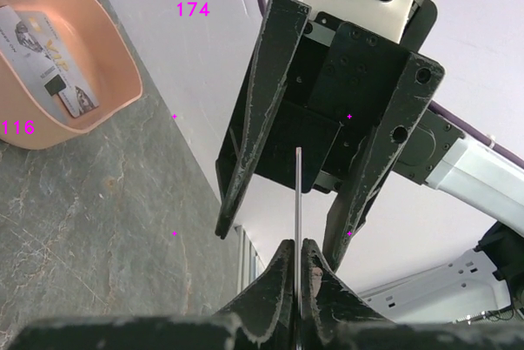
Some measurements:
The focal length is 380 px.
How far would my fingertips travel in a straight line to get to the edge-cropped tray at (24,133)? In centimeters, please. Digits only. 20.0
